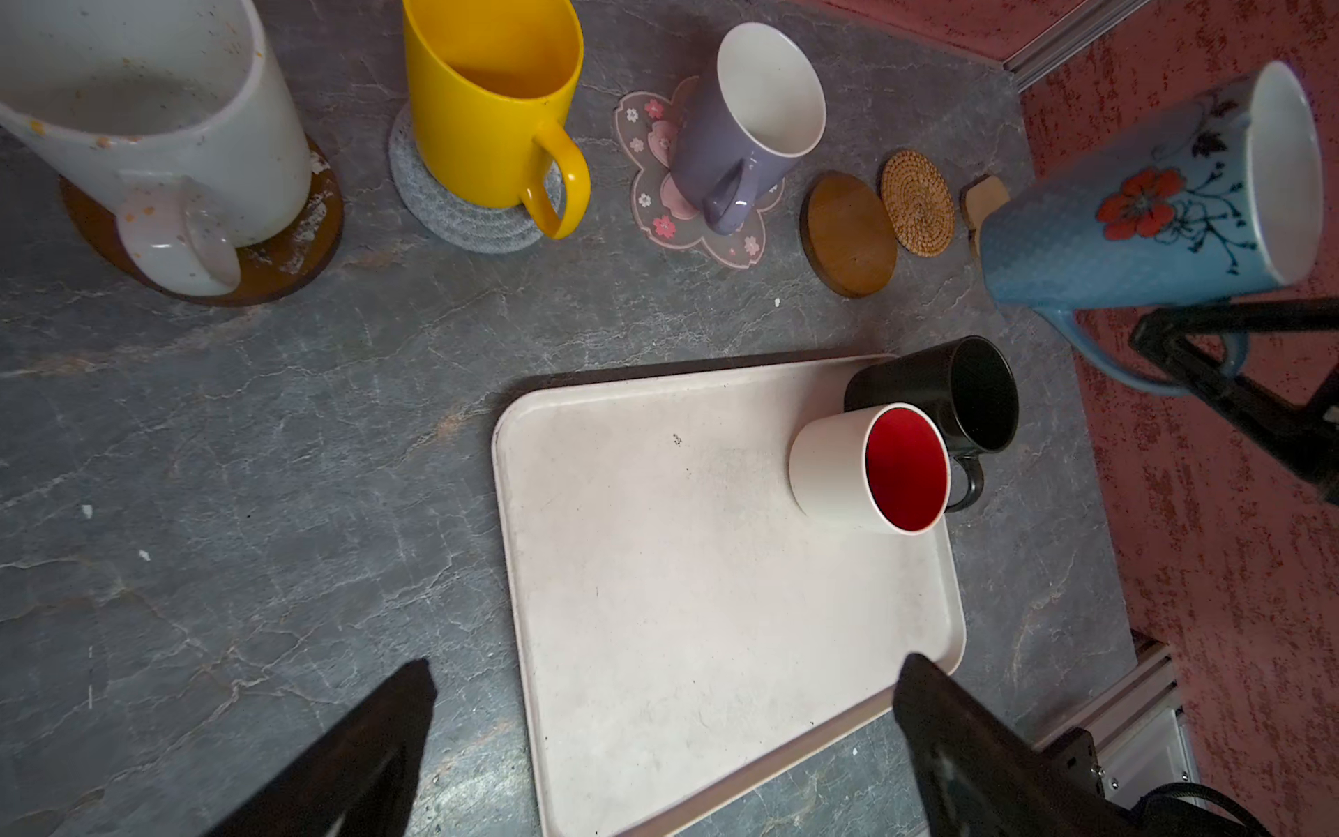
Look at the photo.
1. If the yellow mug at (x=492, y=102) started tipping sideways toward the rattan round, which side of the yellow mug at (x=492, y=102), left or right as the camera sees it, would need a brace?
A: right
B: left
A
2. If the two vertical halves of the frame changed places, would the grey woven coaster at (x=434, y=210) be found to the left of the centre line?
A: yes
B: no
B
3. Would a coin placed midway between the speckled white mug at (x=166, y=138) and the lavender mug at (x=740, y=138) be on the right of the lavender mug at (x=740, y=138) in the photo?
A: no
B: yes
A
4. If this photo is mirrored horizontally, which side of the rattan round will the yellow mug at (x=492, y=102) be on, left or right?
A: left
B: right
B
5. If a grayscale depth render shows close things white and distant things black, which would be whiter, the rattan round or the lavender mug at (x=740, y=138)?
A: the rattan round
B: the lavender mug
B
6. If I stand where the camera is, which way do I move my hand to go from the speckled white mug at (x=166, y=138) to the red-lined mug at (x=834, y=468), left or right?
A: left
B: right
B
